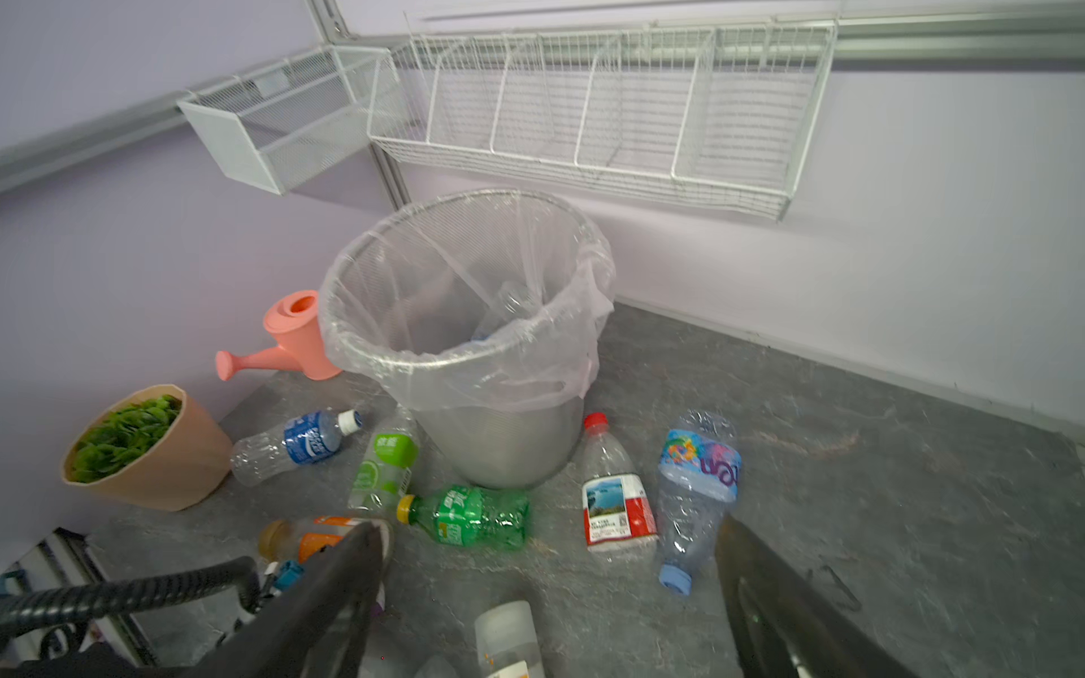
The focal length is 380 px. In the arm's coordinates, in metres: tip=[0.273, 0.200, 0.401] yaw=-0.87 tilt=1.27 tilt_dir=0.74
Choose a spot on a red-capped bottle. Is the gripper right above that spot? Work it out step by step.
Red-capped bottle: pixel (616, 504)
Going straight down, the gripper lands: below the picture
Gap right in the picture ~ 0.037 m
Gap up in the picture ~ 0.153 m
Picture right, in the arm's axes = (cos(yaw), sin(yaw)) = (cos(-0.87), sin(-0.87)) = (0.645, -0.764)
Picture up, in the arm's axes = (-sin(yaw), cos(yaw)) = (0.764, 0.645)
Move = gap right * picture right + gap up * picture up = 0.037 * (0.645, -0.764) + 0.153 * (0.764, 0.645) = (0.141, 0.070) m
Target = tip + move = (0.273, 0.200) + (0.141, 0.070) = (0.414, 0.270) m
Length of the move = sqrt(0.141**2 + 0.070**2) = 0.157 m
Lined up (within 0.02 m)? 0.157 >= 0.02, so no
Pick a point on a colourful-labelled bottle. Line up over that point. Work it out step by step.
Colourful-labelled bottle: pixel (695, 469)
Going straight down, the gripper lands: below the picture
Gap right in the picture ~ 0.133 m
Gap up in the picture ~ 0.182 m
Picture right, in the arm's axes = (cos(yaw), sin(yaw)) = (cos(-0.87), sin(-0.87)) = (0.645, -0.764)
Picture up, in the arm's axes = (-sin(yaw), cos(yaw)) = (0.764, 0.645)
Move = gap right * picture right + gap up * picture up = 0.133 * (0.645, -0.764) + 0.182 * (0.764, 0.645) = (0.225, 0.016) m
Target = tip + move = (0.273, 0.200) + (0.225, 0.016) = (0.498, 0.216) m
Length of the move = sqrt(0.225**2 + 0.016**2) = 0.226 m
Lined up before the move (within 0.02 m)? 0.226 >= 0.02, so no
